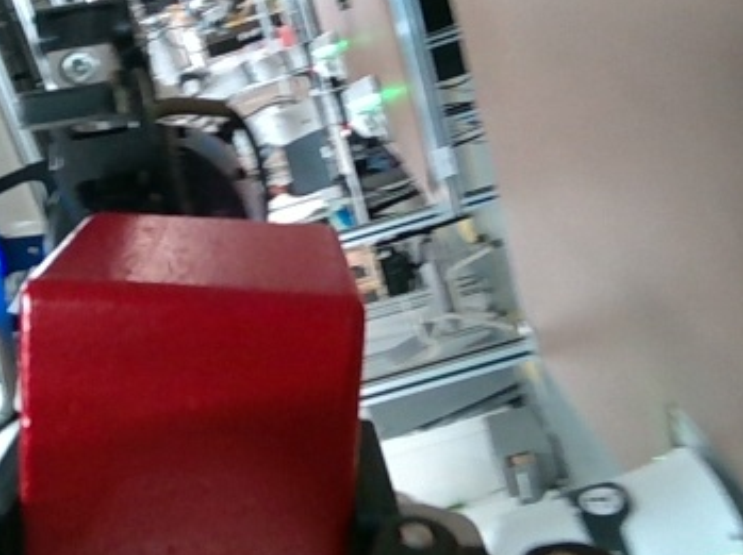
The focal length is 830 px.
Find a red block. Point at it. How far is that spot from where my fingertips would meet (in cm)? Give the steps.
Where the fingertips would meet: pixel (204, 460), depth ≈ 16.4 cm
Red block: pixel (194, 343), depth ≈ 12.1 cm
Forward = object depth − fingertip depth = 12.1 − 16.4 = -4.3 cm
Right of the fingertips ≈ 0.1 cm
Down from the fingertips ≈ -3.3 cm
Distance = √(forward² + right² + down²) = √((-4.3)² + 0.1² + (-3.3)²) = 5.4 cm
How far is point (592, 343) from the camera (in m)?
1.14
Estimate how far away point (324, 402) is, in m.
0.12
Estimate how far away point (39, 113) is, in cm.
28.5
